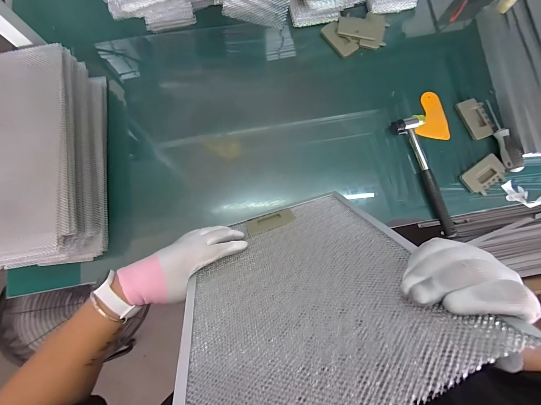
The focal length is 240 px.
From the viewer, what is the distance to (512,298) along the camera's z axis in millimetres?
169

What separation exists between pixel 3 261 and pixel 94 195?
0.489ft

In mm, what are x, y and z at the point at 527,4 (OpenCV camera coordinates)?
(459, -353, 432)

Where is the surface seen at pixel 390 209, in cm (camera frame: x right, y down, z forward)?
(47.2, 2.7, 95.2)

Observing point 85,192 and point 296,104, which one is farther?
point 296,104

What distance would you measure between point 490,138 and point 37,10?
1.15m

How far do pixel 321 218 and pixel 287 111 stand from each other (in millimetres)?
742

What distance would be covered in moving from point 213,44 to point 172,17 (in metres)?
0.11

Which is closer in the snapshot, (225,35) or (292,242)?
(292,242)

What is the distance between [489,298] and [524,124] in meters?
0.49

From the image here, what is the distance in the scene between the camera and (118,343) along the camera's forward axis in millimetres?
900

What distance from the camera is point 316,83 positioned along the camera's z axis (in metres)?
0.92

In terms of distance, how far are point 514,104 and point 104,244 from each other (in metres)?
0.82

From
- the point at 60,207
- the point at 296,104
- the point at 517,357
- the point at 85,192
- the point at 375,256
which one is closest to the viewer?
the point at 517,357

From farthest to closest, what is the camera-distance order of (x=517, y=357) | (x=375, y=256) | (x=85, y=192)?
(x=85, y=192), (x=375, y=256), (x=517, y=357)

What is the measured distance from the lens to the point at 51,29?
68.6 centimetres

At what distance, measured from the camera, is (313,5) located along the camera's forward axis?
50.6 centimetres

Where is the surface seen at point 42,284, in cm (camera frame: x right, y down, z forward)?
(-45.1, 16.3, 48.1)

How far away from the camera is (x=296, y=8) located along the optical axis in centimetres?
51.5

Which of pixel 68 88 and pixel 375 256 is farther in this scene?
pixel 68 88

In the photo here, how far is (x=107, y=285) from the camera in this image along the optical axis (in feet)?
0.99

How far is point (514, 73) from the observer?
1.546 ft

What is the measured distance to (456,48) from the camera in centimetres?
59.6
